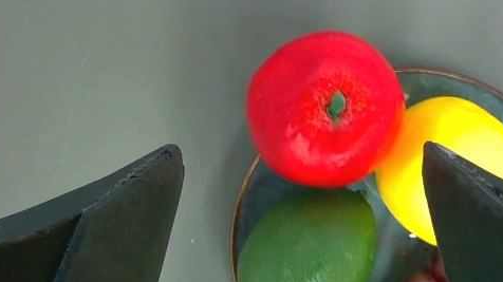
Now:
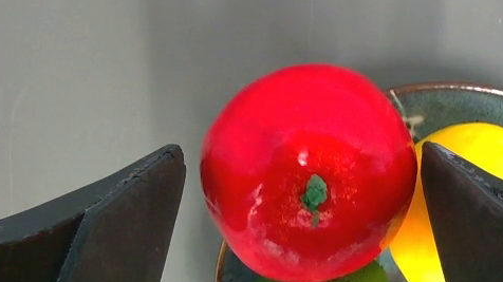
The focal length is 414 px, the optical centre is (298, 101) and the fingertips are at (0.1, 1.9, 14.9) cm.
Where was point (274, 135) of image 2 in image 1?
[311, 63]
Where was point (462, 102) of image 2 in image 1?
[439, 83]
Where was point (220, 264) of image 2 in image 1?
[240, 198]
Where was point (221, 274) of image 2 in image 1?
[240, 207]
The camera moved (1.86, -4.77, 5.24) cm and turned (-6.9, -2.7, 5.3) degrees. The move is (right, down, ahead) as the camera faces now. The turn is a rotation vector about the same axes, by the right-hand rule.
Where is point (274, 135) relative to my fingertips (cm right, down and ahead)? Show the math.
Match in image 1: (311, 63)
Lens distortion: small
With the camera's turn undone = (311, 63) rotated by (6.9, 2.7, -5.3) degrees = (325, 10)
Disparity in y = 10 - 135 = -125 px
Pixels from centre = 10 - 101 = -91 px
Depth = (focal length * move down - pixels from centre * move ahead) / disparity = (414 * (-4.77) - (-91) * 5.24) / (-125) = (-1974.78 - (-476.84)) / (-125) = -1497.94 / (-125) = 12.0 cm
Right of the camera = (x - centre x) * depth / focal length = (274 - 298) * 12.0 / 414 = -0.7 cm
Down from the camera = (y - centre y) * depth / focal length = (135 - 101) * 12.0 / 414 = 1.0 cm
From the fingertips = (right, down, depth) - fingertips = (-0.7, 1.0, 12.0) - (0.1, 1.9, 14.9) = (-0.8, -0.9, -2.9) cm
If I closed now, would that point be between the fingertips? no
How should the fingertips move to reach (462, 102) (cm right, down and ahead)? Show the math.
Match in image 1: (439, 83)
Lens distortion: small
With the camera's turn undone = (439, 83) rotated by (6.9, 2.7, -5.3) degrees = (459, 17)
Disparity in y = 17 - 102 = -85 px
Pixels from centre = 17 - 101 = -84 px
Depth = (focal length * move down - pixels from centre * move ahead) / disparity = (414 * (-4.77) - (-84) * 5.24) / (-85) = (-1974.78 - (-440.16)) / (-85) = -1534.62 / (-85) = 18.1 cm
Right of the camera = (x - centre x) * depth / focal length = (462 - 298) * 18.1 / 414 = 7.2 cm
Down from the camera = (y - centre y) * depth / focal length = (102 - 101) * 18.1 / 414 = 0.0 cm
From the fingertips = (right, down, depth) - fingertips = (7.2, 0.0, 18.1) - (0.1, 1.9, 14.9) = (7.1, -1.9, 3.2) cm
If I closed now, would that point be between the fingertips? no
